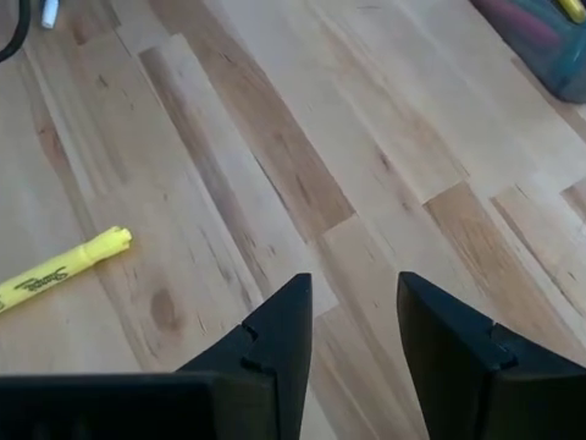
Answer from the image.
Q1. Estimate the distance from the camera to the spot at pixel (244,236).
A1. 293 mm.

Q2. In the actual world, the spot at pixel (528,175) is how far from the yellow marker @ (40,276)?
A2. 357 mm.

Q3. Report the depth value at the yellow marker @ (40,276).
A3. 285 mm.

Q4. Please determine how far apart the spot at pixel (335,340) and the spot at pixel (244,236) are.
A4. 98 mm.

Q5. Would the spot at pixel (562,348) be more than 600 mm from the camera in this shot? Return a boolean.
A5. False

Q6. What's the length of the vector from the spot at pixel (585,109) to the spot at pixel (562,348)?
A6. 186 mm.

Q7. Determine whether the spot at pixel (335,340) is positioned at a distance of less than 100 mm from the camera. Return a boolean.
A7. False

